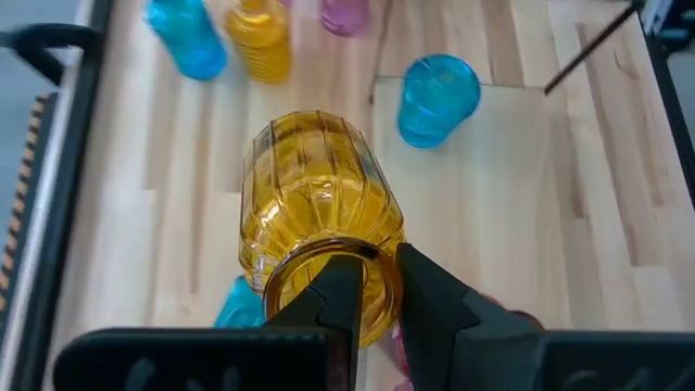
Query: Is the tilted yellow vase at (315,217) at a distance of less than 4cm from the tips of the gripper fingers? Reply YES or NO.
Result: YES
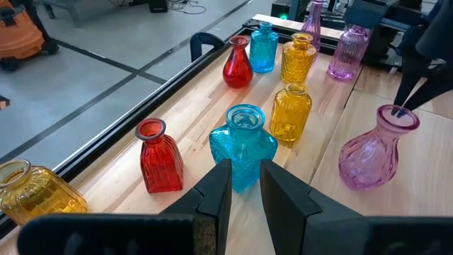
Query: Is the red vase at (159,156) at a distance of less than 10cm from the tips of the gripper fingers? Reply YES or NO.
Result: NO
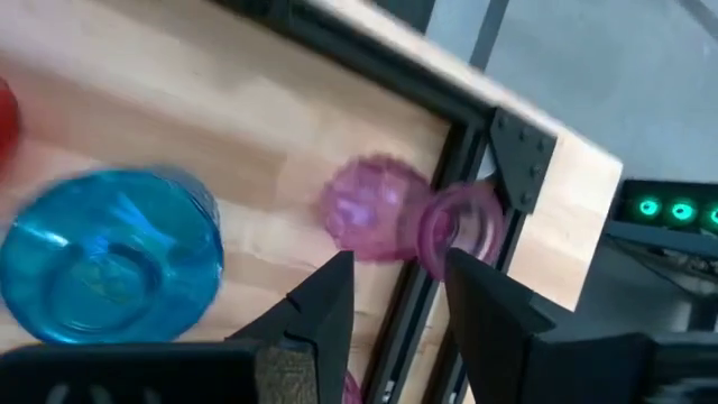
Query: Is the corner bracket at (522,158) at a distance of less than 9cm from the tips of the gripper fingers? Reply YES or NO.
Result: NO
